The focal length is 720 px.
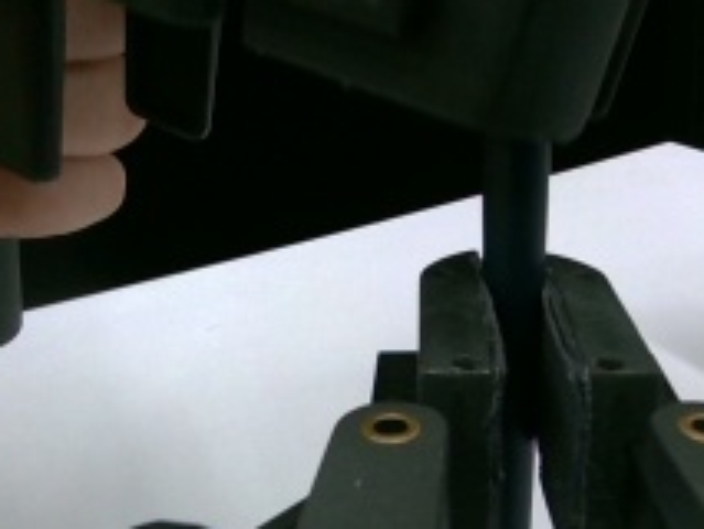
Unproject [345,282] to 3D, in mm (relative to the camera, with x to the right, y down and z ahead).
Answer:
(-2, 10, 399)

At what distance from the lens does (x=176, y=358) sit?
34.8 cm

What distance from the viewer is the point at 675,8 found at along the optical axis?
118.2cm

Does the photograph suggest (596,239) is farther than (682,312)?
Yes

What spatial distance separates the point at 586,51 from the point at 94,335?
35.0cm

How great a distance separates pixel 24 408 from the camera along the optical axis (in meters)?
0.329

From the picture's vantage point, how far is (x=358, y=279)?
399 mm

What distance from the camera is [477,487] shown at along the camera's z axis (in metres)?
0.070

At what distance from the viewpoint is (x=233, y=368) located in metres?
0.332

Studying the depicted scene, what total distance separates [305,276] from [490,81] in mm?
343

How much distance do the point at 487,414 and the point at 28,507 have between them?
24.5 centimetres

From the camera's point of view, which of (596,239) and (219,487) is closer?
(219,487)

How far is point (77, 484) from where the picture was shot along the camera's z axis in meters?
0.275

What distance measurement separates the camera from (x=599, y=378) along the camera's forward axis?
6.7 cm

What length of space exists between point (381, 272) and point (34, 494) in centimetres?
20.0

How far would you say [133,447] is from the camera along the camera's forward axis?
29.0 cm

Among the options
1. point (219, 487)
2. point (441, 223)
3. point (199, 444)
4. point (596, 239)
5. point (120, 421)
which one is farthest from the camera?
point (441, 223)

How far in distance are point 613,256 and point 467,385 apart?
33.7 cm

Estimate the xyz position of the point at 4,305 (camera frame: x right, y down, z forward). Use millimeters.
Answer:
(-76, 9, 171)

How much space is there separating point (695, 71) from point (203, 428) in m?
1.226

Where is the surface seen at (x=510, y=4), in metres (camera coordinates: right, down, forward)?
(0.016, -0.026, 0.069)

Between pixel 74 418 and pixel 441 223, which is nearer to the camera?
pixel 74 418

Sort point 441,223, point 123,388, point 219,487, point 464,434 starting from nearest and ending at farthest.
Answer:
1. point 464,434
2. point 219,487
3. point 123,388
4. point 441,223
